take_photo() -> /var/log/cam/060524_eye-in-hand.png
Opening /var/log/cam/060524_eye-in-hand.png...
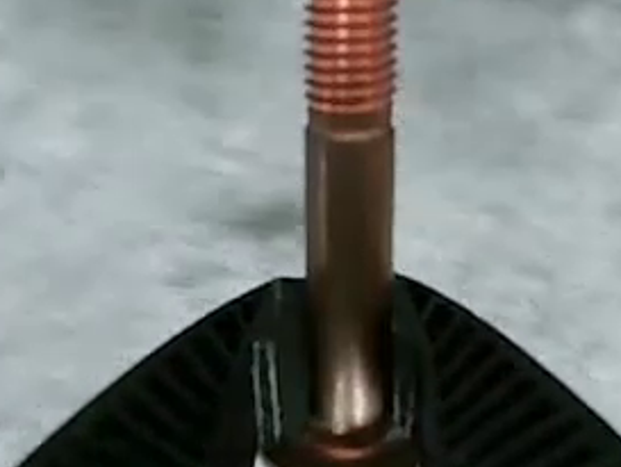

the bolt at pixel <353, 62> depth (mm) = 111
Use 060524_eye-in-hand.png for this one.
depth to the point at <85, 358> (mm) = 185
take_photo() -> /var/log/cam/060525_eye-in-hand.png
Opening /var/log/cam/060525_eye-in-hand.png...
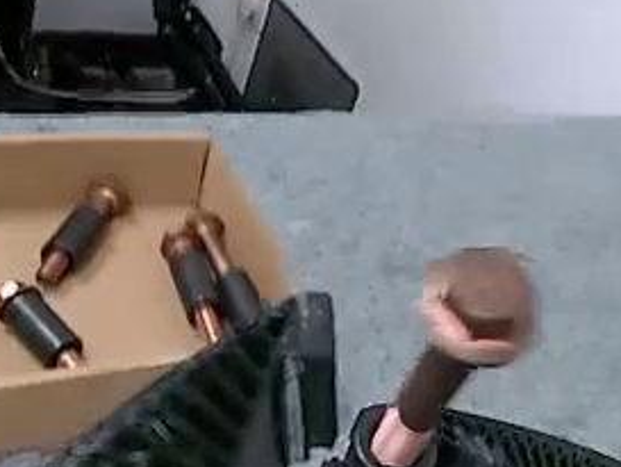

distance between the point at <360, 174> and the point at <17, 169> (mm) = 217
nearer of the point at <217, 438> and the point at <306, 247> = point at <217, 438>
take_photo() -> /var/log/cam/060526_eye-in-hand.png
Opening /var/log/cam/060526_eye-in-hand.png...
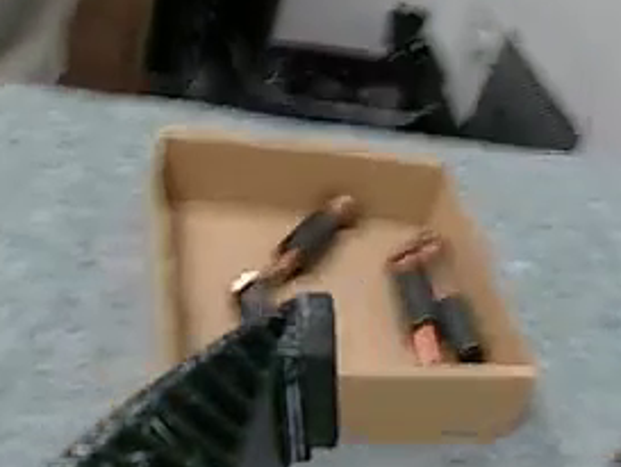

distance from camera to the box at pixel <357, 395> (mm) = 400
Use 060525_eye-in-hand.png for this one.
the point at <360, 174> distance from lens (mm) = 644
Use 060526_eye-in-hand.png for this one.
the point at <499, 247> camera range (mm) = 545
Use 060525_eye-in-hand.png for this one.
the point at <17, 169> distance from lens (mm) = 513
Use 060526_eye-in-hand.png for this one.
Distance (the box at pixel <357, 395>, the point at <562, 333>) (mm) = 145
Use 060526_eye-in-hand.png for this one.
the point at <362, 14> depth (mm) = 1814
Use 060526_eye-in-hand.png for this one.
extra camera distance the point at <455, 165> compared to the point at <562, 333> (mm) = 97
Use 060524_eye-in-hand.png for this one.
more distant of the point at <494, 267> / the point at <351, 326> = point at <494, 267>
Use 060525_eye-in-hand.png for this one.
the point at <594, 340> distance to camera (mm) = 550
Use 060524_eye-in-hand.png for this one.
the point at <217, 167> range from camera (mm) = 171
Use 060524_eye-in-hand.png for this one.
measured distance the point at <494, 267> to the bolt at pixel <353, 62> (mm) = 85
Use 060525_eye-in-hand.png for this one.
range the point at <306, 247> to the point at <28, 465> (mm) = 206
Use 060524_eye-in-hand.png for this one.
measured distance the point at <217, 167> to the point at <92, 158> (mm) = 20
